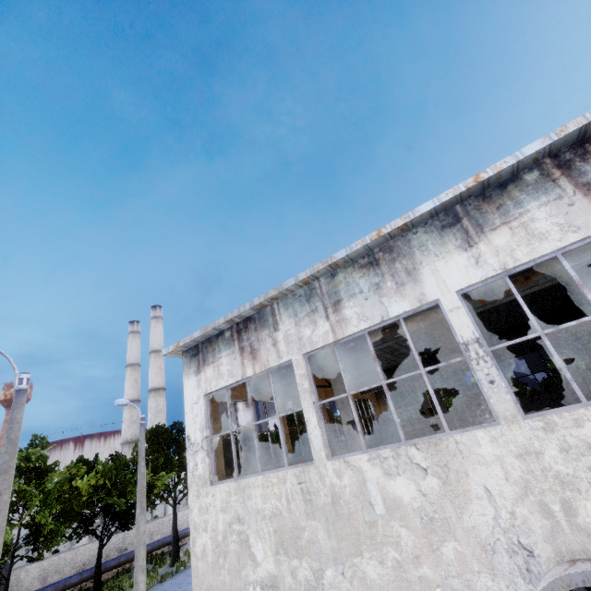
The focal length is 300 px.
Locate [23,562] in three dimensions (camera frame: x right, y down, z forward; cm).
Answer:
(-2646, 2601, 2875)

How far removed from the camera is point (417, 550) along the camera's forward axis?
5.55 m

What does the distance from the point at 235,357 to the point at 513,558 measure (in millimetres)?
7605

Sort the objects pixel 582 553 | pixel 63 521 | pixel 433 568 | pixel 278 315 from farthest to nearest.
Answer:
1. pixel 63 521
2. pixel 278 315
3. pixel 433 568
4. pixel 582 553

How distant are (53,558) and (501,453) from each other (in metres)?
31.7

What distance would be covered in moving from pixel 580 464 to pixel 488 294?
4.83 meters

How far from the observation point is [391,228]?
7.15 metres

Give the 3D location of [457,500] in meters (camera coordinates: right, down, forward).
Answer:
(2.97, 3.76, 5.41)

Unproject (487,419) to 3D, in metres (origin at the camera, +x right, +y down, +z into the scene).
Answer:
(12.98, 8.41, 20.02)

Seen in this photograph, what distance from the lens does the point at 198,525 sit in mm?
8586

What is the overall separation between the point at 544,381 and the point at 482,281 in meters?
27.4

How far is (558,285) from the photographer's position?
48.6ft

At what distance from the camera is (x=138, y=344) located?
177 ft

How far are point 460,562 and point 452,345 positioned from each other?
1895cm

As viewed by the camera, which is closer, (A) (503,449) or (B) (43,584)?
(A) (503,449)

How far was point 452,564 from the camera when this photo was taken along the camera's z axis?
5.23 metres

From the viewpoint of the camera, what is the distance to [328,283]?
827 cm

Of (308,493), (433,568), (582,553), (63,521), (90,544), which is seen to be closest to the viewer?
(582,553)

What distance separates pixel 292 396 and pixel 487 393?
1081cm

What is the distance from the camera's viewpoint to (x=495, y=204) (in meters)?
6.38

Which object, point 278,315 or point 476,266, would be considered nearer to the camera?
point 476,266

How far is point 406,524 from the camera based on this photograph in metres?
5.75

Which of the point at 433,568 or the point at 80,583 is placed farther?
the point at 80,583
